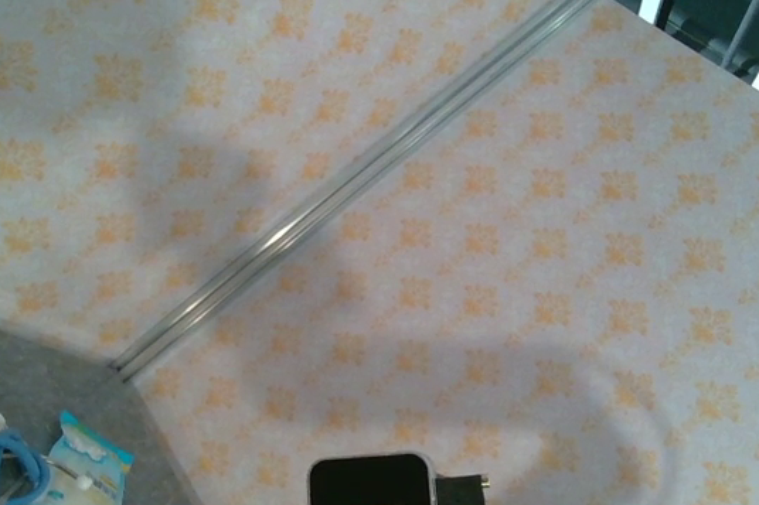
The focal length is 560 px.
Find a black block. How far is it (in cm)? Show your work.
Pixel: (370, 490)
Endpoints: (309, 483), (485, 503)
Span in pixels = sqrt((485 - 309)**2 + (503 - 483)**2) = 177 px
True span ~ 6.0 cm
Depth = focal length * true span / span in pixels = 560 * 6.0 / 177 = 19.0 cm
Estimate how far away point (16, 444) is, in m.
0.443
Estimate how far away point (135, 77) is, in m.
0.539
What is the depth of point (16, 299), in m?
0.645
